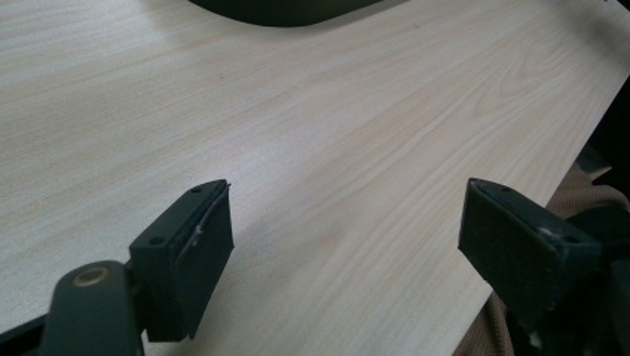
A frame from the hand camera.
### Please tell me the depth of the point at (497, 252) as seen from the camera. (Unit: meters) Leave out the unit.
0.084

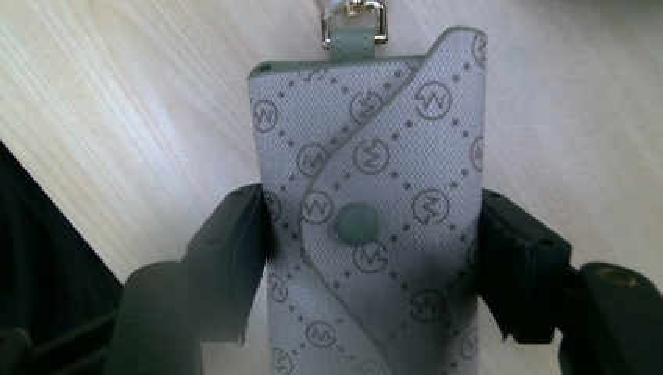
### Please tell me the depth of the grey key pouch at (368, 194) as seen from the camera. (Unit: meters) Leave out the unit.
0.076

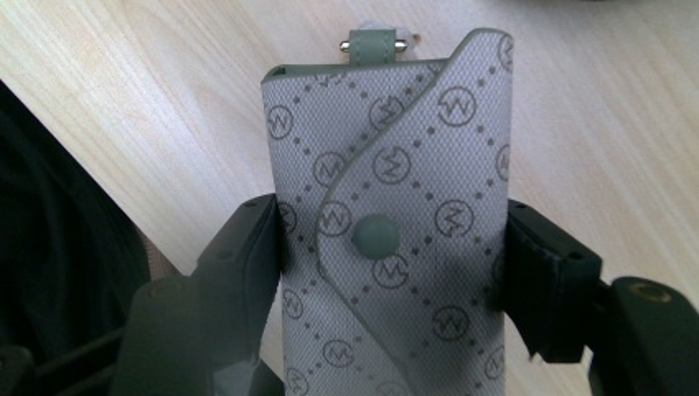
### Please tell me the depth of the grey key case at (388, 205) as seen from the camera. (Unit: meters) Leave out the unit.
0.075

